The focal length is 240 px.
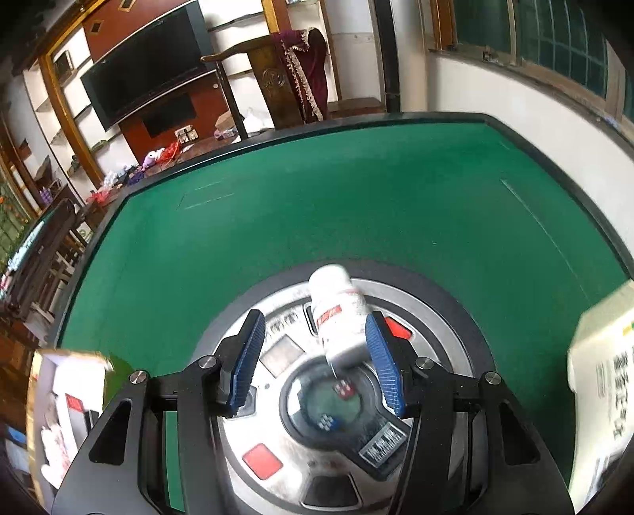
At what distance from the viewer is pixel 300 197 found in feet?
0.884

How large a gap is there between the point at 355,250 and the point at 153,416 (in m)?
0.186

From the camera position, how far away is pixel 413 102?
1.375 metres

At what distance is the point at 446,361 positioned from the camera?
134 mm

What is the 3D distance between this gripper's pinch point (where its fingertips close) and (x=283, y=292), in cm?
6.7

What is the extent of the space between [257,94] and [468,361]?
2.069 metres

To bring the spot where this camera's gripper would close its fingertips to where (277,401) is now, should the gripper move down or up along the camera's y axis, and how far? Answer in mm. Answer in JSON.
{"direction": "down", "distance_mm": 56}

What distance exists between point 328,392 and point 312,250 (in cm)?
12.0

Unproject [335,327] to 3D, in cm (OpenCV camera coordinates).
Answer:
(1.2, 3.8, 13.6)

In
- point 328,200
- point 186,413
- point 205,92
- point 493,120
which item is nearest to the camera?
point 186,413

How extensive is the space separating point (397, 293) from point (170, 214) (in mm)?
318

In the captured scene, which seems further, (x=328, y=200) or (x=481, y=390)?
(x=328, y=200)

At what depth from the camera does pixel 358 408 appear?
12.8 centimetres

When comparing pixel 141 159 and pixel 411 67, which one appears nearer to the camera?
pixel 411 67

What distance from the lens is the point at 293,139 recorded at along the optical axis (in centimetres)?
37.9

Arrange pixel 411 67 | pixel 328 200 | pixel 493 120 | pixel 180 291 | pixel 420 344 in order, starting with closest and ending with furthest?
pixel 420 344 < pixel 180 291 < pixel 328 200 < pixel 493 120 < pixel 411 67

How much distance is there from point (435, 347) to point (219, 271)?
194 mm

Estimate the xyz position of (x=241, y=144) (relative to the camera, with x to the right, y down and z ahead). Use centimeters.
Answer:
(-13.2, -21.3, 40.3)

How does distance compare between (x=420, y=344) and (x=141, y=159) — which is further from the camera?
(x=141, y=159)

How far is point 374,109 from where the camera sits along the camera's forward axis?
4.443ft

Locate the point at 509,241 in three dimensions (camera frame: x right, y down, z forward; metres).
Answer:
(0.189, -0.018, 0.181)

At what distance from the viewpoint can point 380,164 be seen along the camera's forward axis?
0.287m

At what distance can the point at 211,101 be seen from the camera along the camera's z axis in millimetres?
1549

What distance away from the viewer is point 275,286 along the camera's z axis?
197 millimetres

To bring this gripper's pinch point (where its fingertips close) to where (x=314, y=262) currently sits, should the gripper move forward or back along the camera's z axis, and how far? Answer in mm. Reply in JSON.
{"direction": "forward", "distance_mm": 74}

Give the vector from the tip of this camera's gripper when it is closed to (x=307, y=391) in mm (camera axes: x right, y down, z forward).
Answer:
(-4, 49, 10)

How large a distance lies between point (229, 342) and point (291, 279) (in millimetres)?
112
